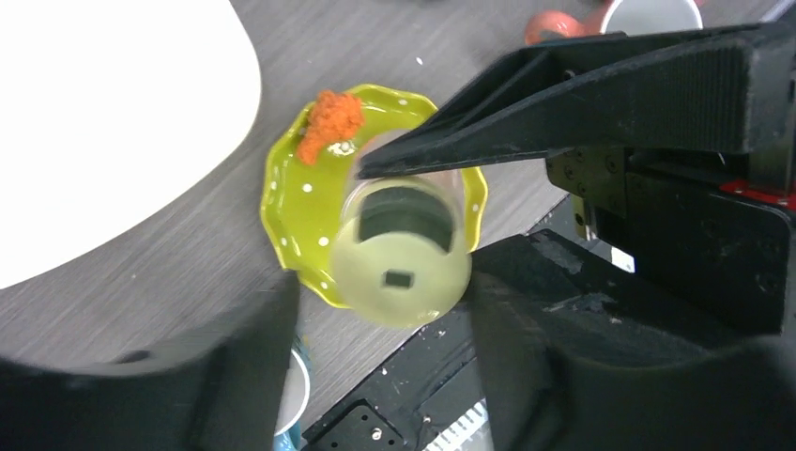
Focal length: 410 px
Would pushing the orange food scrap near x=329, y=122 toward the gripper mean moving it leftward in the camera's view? no
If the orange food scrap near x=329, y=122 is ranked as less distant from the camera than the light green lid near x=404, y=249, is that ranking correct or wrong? wrong
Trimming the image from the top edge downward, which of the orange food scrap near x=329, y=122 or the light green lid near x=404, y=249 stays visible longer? the light green lid
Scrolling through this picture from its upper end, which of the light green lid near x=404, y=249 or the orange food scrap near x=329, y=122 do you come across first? the orange food scrap
